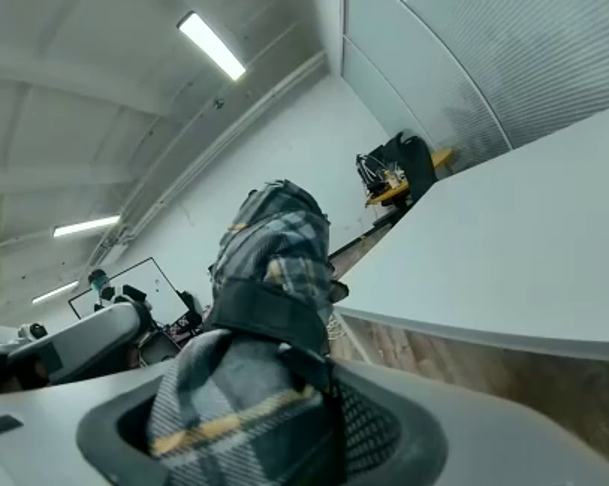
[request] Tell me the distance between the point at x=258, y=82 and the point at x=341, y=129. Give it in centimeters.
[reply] 159 centimeters
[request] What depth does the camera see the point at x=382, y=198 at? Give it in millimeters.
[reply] 1894 millimeters
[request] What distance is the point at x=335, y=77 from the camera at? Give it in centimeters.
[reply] 318 centimeters
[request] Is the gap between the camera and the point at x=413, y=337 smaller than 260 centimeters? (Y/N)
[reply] Y
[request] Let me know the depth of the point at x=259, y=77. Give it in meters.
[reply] 3.17 meters
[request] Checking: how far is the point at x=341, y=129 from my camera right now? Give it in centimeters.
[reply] 337 centimeters
